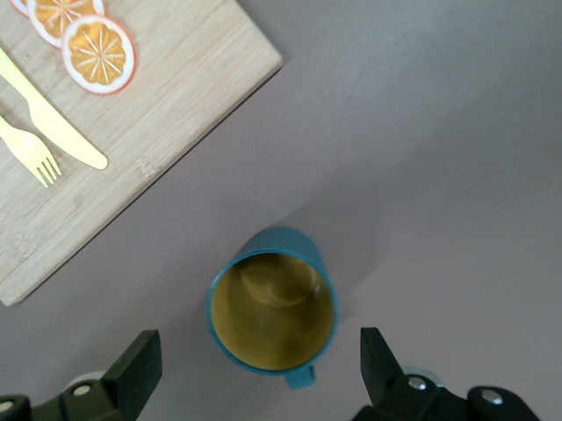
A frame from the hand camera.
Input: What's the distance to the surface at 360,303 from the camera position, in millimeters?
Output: 302 mm
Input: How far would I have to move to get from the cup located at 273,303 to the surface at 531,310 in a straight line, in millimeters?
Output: 226 mm
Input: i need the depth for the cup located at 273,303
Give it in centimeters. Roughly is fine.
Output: 30 cm
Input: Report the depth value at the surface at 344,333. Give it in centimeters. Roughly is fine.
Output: 31 cm
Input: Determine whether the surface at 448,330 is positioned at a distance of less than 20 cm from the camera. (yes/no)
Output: No
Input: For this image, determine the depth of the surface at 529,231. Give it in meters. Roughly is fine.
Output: 0.29 m
